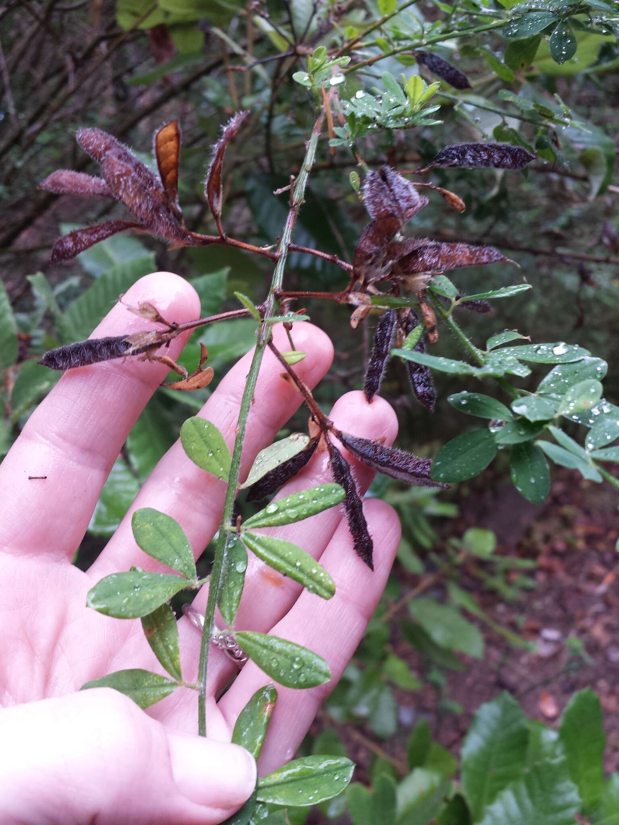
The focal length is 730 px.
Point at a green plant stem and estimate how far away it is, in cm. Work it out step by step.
Location: (243, 419)
Edges: (198, 731), (322, 112)
Span in the image = √((322 − 198)² + (731 − 112)²) = 631 px
Actual span ≈ 12.0 cm
Depth = focal length × actual span / span in the image = 730 × 12.0 / 631 = 13.9 cm
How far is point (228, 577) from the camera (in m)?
0.13
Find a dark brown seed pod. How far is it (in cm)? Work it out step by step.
Location: (352, 506)
Edges: (327, 439), (371, 569)
Span in the image = √((371 − 327)² + (569 − 439)²) = 137 px
Actual span ≈ 2.9 cm
Depth = focal length × actual span / span in the image = 730 × 2.9 / 137 = 15.5 cm
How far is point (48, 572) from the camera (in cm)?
18.2
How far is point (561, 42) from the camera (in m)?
0.14
